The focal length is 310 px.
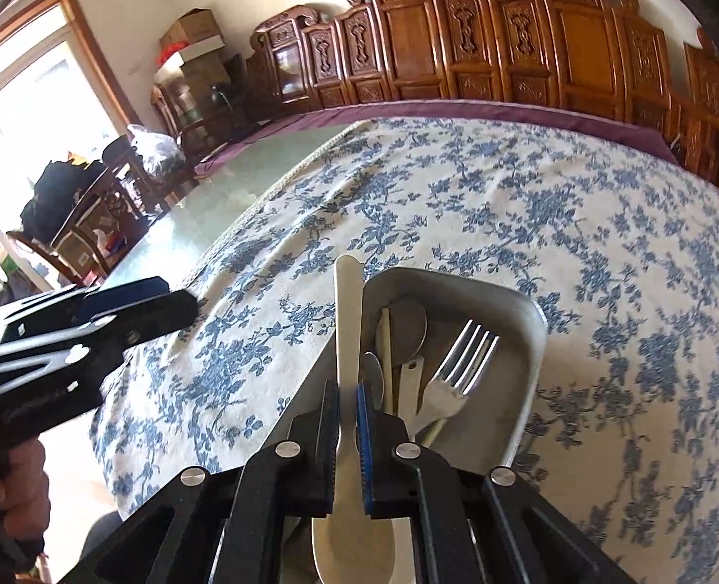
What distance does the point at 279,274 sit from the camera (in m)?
0.336

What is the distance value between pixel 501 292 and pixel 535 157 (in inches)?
12.95

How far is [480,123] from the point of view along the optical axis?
0.489 meters

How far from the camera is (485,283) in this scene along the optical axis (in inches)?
7.19

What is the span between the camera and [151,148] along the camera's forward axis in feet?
4.510

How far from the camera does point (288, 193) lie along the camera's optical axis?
0.474 meters

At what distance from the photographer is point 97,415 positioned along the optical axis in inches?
10.56

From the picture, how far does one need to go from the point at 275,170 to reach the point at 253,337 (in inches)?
16.43

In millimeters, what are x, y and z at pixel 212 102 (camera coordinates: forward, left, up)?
(1401, 847, 1141)

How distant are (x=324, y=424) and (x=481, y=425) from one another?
129 mm

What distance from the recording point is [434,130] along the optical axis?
505 mm

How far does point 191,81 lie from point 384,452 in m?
2.023

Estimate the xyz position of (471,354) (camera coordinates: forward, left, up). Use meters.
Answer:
(0.161, -0.063, -0.034)

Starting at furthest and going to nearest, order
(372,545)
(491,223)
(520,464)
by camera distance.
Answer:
(491,223)
(520,464)
(372,545)

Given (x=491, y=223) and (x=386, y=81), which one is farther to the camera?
(x=386, y=81)

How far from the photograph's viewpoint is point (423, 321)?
8.33 inches

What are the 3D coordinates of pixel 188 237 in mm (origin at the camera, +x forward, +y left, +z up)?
(500, 316, 106)

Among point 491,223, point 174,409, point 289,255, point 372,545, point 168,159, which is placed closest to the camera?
point 372,545

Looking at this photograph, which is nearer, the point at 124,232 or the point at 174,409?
the point at 174,409

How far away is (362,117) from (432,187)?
2.884ft

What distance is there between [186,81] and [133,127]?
1.595 feet

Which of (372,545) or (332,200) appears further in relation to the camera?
(332,200)

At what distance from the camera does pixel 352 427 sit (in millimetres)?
118
